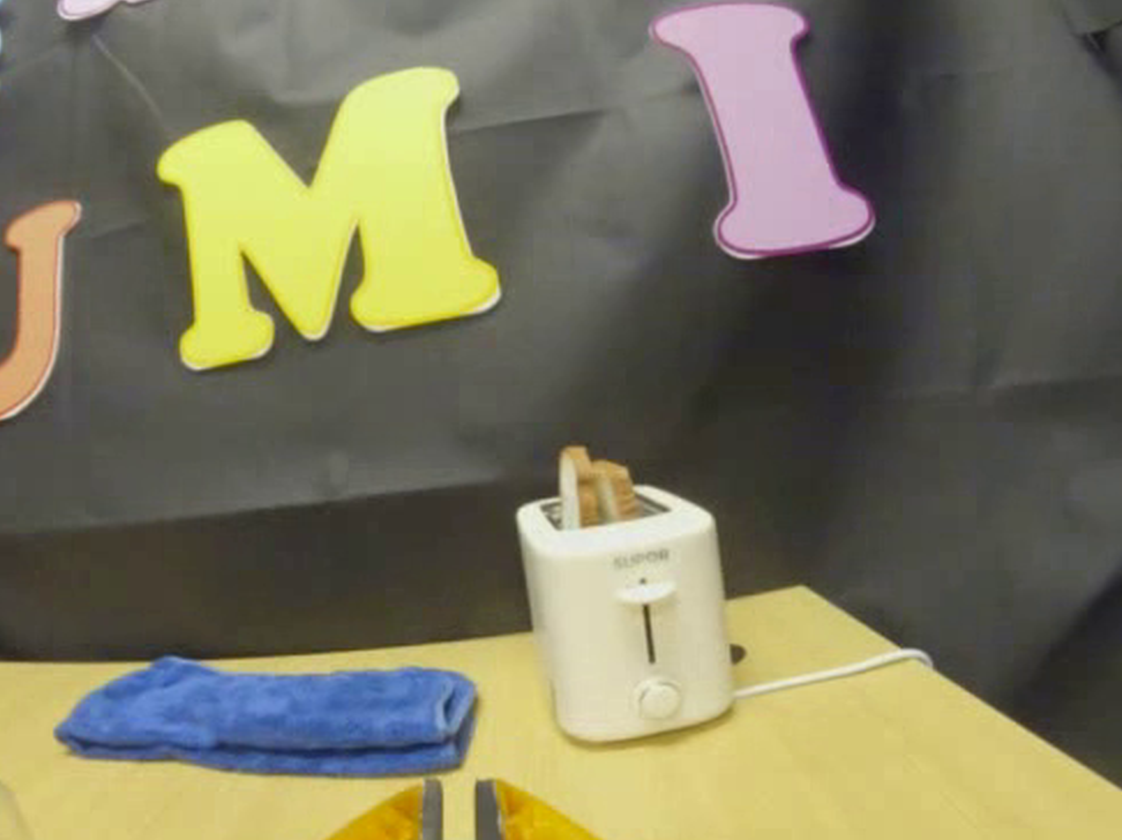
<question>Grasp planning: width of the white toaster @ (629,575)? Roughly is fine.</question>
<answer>12 cm</answer>
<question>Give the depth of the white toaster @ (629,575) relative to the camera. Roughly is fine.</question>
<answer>44 cm</answer>
